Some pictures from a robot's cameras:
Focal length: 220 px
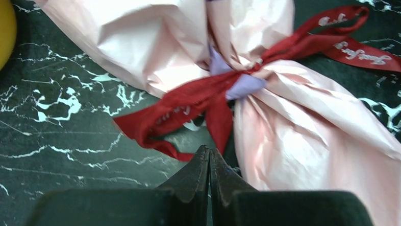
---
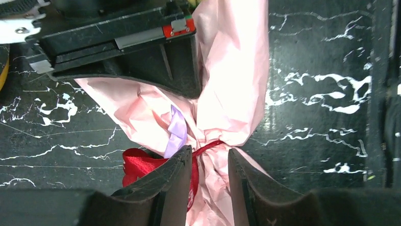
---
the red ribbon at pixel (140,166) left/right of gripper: left
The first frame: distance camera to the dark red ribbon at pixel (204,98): 15.4 cm
